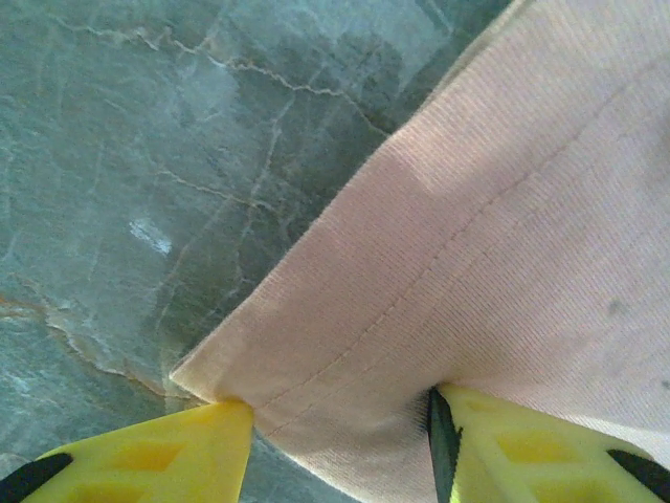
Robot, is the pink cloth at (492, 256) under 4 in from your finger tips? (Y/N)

Y

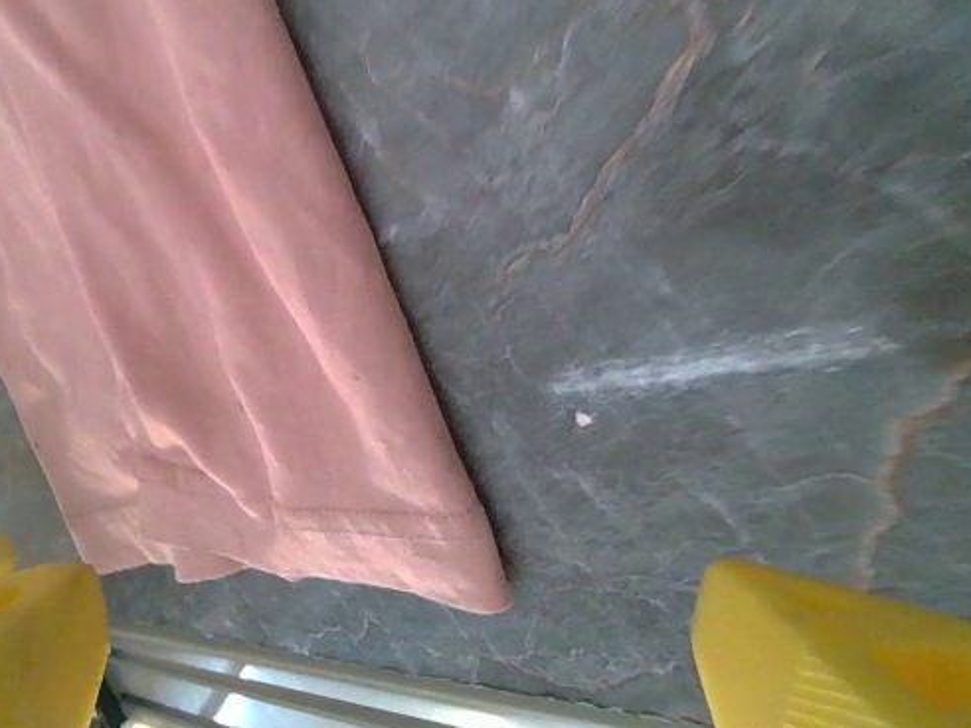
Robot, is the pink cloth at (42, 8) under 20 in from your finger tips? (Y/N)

Y

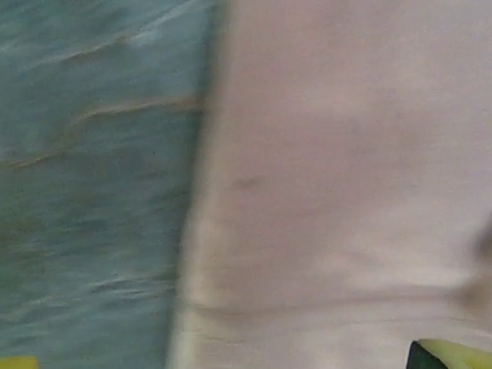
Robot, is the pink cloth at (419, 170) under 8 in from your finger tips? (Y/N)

Y

